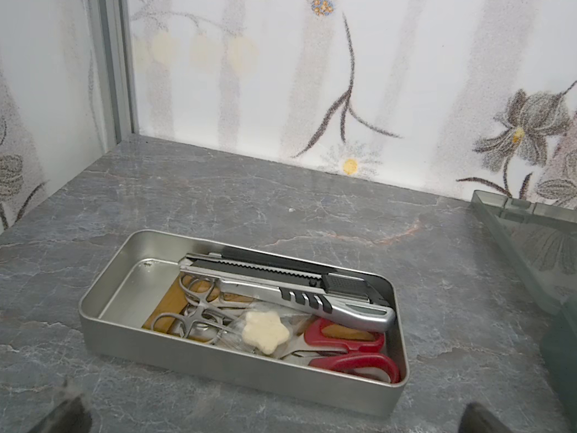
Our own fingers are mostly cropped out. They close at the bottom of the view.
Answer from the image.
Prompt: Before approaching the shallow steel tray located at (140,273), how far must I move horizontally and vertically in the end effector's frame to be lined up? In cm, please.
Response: left: 9.4 and down: 7.5

